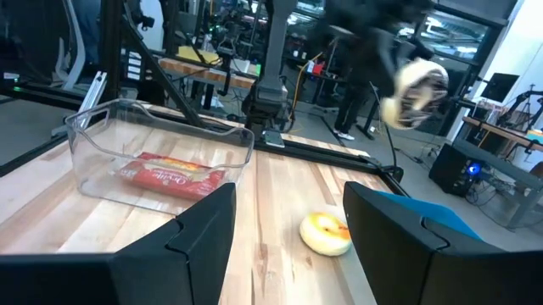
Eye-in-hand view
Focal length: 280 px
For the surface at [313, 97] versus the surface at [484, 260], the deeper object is the surface at [313, 97].
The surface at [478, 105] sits 3.23 m from the camera.
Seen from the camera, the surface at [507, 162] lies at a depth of 2.62 m.
